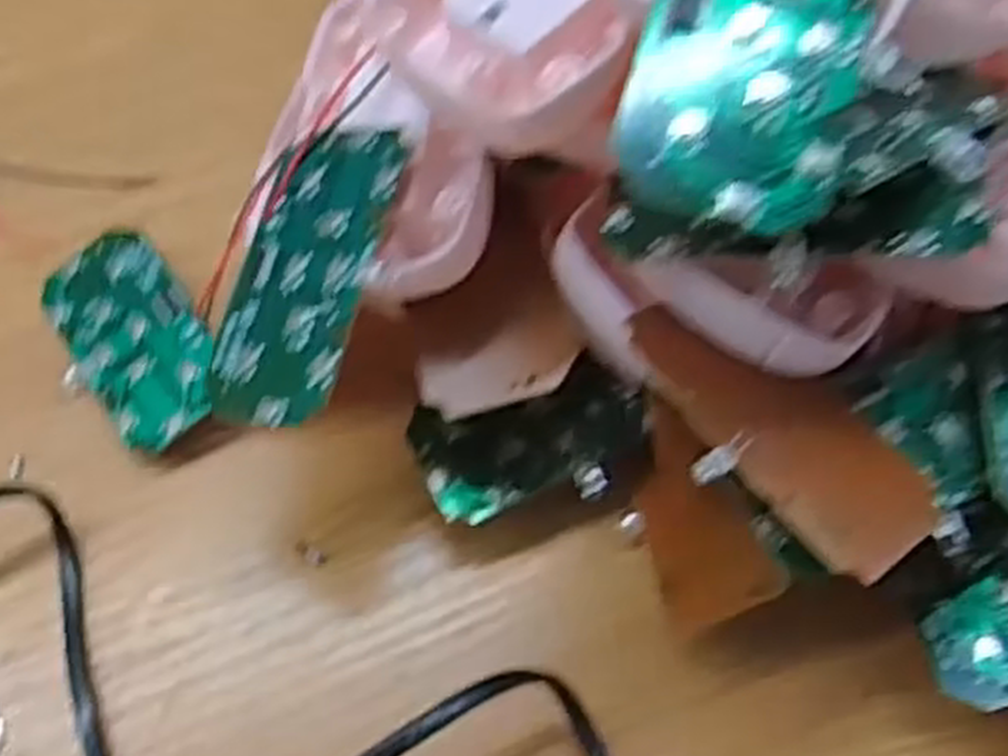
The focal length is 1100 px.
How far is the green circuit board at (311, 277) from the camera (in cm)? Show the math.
Edges: (353, 128), (253, 427)
Physical size: about 7.2 cm
Size in the image = sqrt((353 - 253)^2 + (427 - 128)^2) = 315 px
Depth = focal length * physical size / size in the image = 1100 * 7.2 / 315 = 25.1 cm
